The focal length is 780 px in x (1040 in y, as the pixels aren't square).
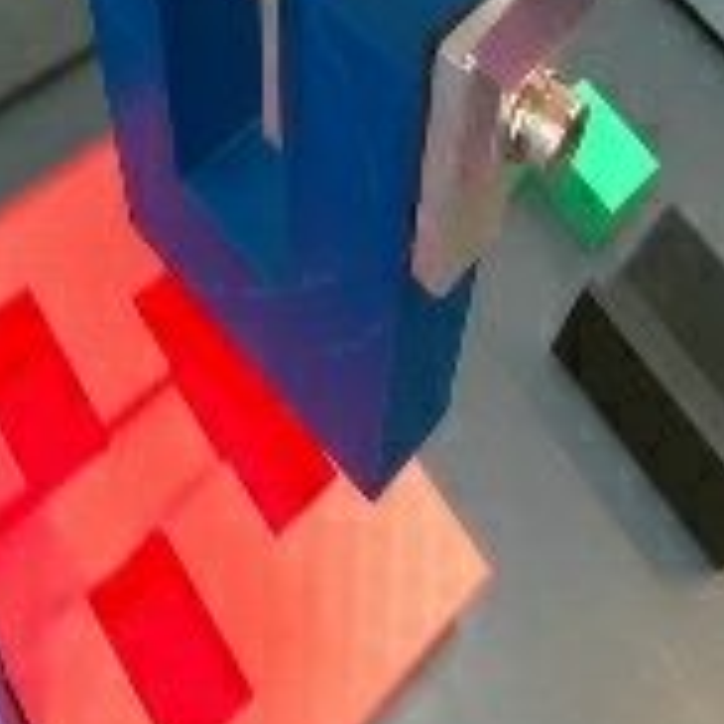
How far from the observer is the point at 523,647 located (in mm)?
368

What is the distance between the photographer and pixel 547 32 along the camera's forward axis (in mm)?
113

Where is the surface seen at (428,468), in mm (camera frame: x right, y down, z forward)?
(33, 40, 392)

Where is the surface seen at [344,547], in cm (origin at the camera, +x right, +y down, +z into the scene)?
(-0.7, 5.6, 31.6)

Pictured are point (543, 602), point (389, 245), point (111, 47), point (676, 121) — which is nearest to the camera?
point (389, 245)

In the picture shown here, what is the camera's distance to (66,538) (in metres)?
0.308

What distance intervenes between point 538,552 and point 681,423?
82mm

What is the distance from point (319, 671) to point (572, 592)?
144 millimetres

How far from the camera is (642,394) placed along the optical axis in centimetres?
38.7

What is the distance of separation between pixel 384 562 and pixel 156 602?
0.103 m

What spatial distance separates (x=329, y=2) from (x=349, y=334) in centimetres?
6.0

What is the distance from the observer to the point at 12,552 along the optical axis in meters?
0.302

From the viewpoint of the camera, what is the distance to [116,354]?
12.97 inches

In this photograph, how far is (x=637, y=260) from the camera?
0.442 m

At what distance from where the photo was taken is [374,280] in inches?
6.14

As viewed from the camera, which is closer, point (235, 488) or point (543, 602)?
point (235, 488)

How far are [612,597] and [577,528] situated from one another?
29 mm

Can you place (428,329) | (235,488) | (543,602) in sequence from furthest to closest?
(543,602) → (235,488) → (428,329)

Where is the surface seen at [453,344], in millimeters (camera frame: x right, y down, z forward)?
(22, -3, 191)

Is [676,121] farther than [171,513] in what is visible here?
Yes

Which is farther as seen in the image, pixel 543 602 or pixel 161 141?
pixel 543 602

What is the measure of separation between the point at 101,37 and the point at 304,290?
0.251ft

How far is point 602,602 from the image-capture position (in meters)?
0.382
